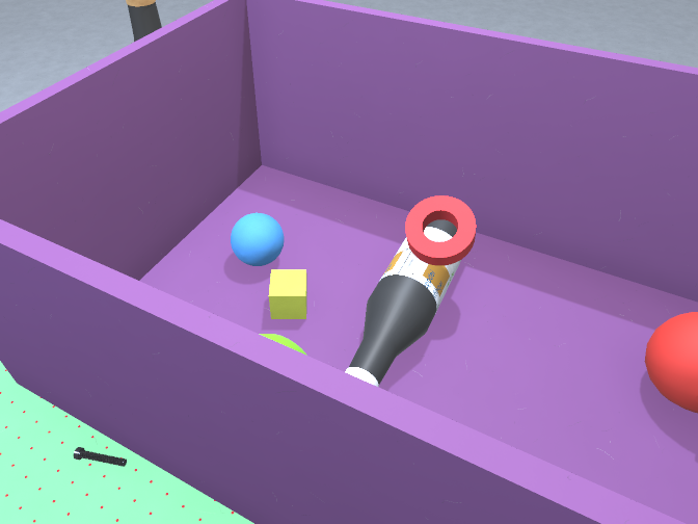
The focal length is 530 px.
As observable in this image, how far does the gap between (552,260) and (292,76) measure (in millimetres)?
352

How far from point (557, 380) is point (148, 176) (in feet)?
1.39

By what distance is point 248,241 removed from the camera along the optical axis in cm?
52.5

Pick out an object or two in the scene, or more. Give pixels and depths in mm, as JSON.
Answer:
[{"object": "bottle", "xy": [402, 307], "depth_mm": 458}, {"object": "ball", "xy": [257, 239], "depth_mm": 525}, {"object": "bolt", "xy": [98, 456], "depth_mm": 402}]

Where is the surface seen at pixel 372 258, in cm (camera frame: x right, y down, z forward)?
(2.5, -0.4, 58.0)

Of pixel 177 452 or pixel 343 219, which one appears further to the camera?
pixel 343 219

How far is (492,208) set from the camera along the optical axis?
586mm

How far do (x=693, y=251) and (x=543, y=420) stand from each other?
22.9cm

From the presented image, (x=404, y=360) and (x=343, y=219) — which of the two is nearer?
(x=404, y=360)

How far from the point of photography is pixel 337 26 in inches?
20.82

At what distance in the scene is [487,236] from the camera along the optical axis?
61.2cm

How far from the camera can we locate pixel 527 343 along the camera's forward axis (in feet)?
1.66

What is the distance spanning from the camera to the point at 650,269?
1.811 ft

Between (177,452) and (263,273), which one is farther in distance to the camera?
(263,273)

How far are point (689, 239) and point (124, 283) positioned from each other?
0.51 meters

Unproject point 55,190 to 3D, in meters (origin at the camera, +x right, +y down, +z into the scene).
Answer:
(-0.235, -0.057, 0.408)

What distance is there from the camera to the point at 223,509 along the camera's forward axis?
38.7cm

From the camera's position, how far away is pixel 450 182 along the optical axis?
58.9 cm
